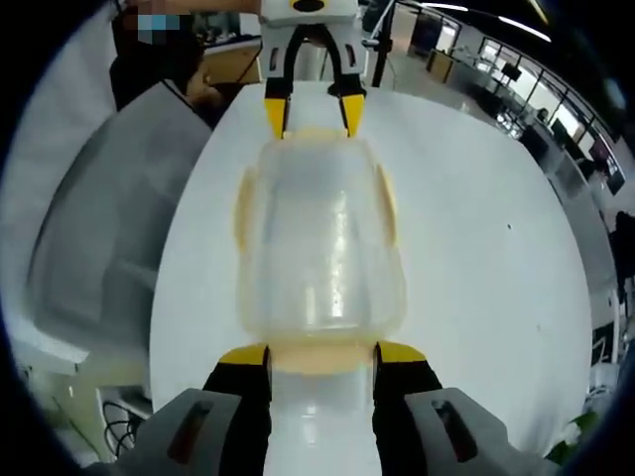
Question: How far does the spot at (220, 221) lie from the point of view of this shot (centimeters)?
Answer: 25.1 centimeters

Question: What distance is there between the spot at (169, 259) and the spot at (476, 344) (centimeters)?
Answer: 41.7 centimeters

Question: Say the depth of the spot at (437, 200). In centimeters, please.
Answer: 29.3 centimeters

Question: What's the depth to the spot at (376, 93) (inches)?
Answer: 18.5 inches

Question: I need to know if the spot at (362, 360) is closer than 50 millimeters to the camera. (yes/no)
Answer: No

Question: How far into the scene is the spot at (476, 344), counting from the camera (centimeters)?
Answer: 19.4 centimeters

